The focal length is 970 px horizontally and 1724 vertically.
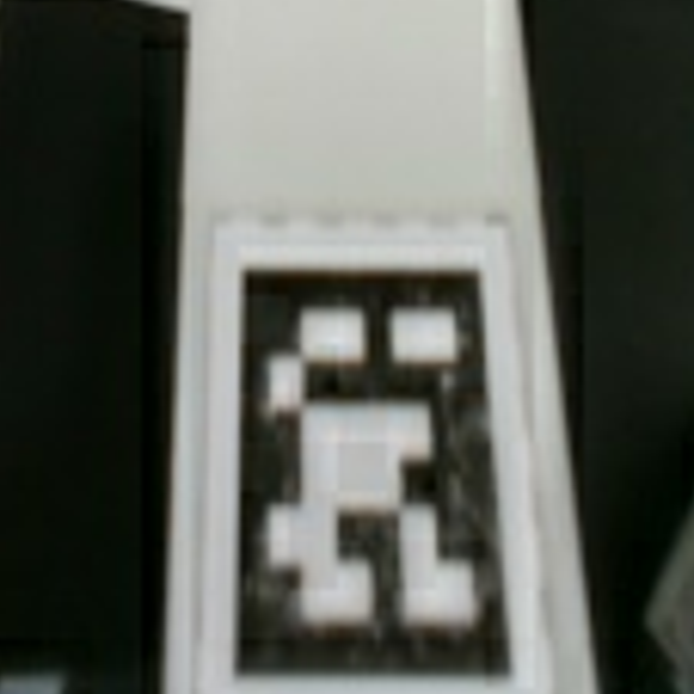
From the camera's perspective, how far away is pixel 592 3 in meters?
0.151

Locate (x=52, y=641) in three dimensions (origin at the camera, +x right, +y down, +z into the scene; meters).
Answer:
(-0.034, 0.019, 0.110)

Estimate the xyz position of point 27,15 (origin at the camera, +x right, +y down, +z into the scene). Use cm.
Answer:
(-4.6, -2.7, 13.6)

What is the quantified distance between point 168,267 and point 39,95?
0.024m

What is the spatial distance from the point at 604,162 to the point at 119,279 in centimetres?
7.0

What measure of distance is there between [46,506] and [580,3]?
0.296 feet

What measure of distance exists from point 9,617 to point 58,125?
1.59 inches

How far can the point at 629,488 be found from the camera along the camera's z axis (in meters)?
0.126

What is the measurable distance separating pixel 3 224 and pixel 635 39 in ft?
0.310

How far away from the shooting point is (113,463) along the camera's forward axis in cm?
11.8

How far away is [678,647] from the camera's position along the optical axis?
0.119 metres

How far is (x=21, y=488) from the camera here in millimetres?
115

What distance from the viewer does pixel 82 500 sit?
0.116 meters

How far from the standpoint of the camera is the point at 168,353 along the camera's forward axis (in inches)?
4.87

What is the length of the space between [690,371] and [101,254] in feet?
0.260

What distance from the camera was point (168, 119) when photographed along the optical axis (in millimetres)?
134

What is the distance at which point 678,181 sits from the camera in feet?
0.469

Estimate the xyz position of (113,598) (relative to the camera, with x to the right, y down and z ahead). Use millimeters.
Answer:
(-27, 16, 113)
